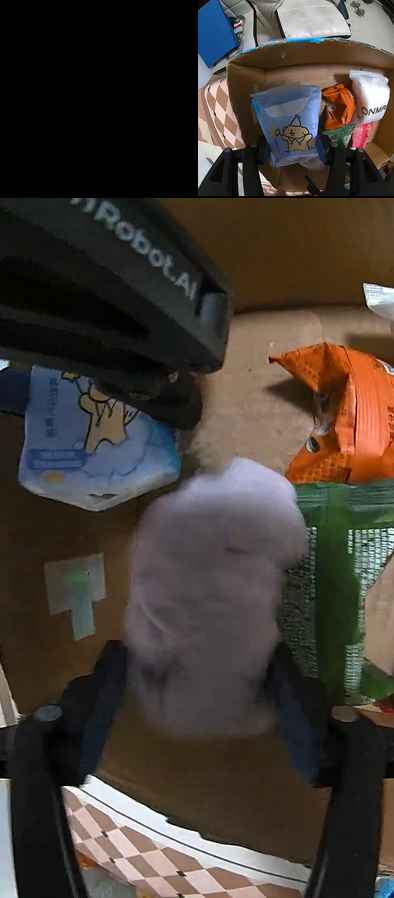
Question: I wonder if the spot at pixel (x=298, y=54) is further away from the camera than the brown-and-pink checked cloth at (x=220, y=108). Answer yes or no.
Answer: no

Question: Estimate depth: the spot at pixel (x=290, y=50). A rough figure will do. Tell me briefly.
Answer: 79 mm from the camera.

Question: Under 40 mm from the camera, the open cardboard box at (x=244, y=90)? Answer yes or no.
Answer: no

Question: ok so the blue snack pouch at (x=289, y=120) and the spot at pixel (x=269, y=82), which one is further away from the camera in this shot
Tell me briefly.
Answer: The spot at pixel (x=269, y=82), I'd say.

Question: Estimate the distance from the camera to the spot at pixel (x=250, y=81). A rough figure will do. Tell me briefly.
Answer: 108 mm, roughly.

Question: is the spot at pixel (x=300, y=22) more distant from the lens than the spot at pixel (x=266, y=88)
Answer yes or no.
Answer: yes

